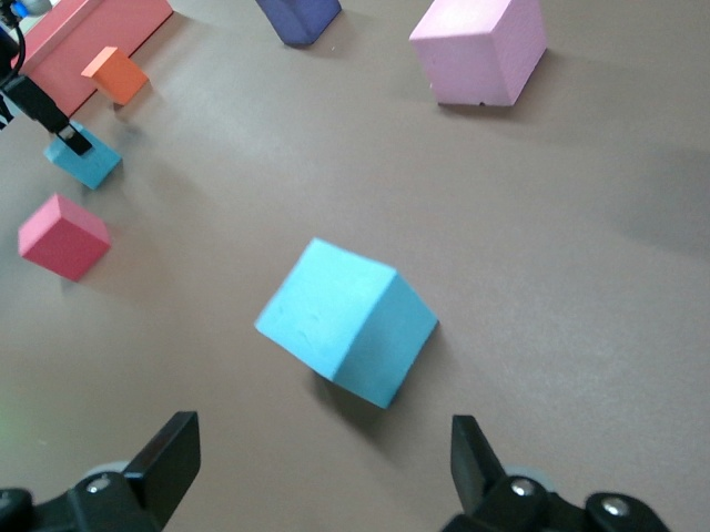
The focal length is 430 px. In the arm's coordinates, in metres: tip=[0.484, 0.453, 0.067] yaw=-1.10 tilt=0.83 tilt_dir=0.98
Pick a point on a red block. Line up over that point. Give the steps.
Red block: pixel (64, 238)
Spot straight below the gripper: (404, 453)
Offset right in the image: about -0.349 m
Offset up in the image: about 0.236 m
Image right, in the arm's axes = (cos(yaw), sin(yaw)) = (cos(-1.10), sin(-1.10)) = (0.454, -0.891)
Image up, in the arm's axes = (-sin(yaw), cos(yaw)) = (0.891, 0.454)
Move = offset right * image right + offset up * image up = -0.349 * (0.454, -0.891) + 0.236 * (0.891, 0.454) = (0.052, 0.418) m
Target = tip + move = (0.484, 0.453) + (0.052, 0.418) = (0.536, 0.871) m
Distance to move = sqrt(0.052^2 + 0.418^2) = 0.421 m
Lined up before the move (within 0.02 m)? 0.421 >= 0.02, so no
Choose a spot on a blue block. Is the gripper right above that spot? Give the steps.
Blue block: pixel (344, 313)
Spot straight below the gripper: (404, 453)
Offset right in the image: about 0.001 m
Offset up in the image: about 0.052 m
Image right, in the arm's axes = (cos(yaw), sin(yaw)) = (cos(-1.10), sin(-1.10)) = (0.454, -0.891)
Image up, in the arm's axes = (-sin(yaw), cos(yaw)) = (0.891, 0.454)
Move = offset right * image right + offset up * image up = 0.001 * (0.454, -0.891) + 0.052 * (0.891, 0.454) = (0.047, 0.023) m
Target = tip + move = (0.484, 0.453) + (0.047, 0.023) = (0.531, 0.476) m
Distance to move = sqrt(0.047^2 + 0.023^2) = 0.052 m
Lined up (within 0.02 m)? 0.052 >= 0.02, so no
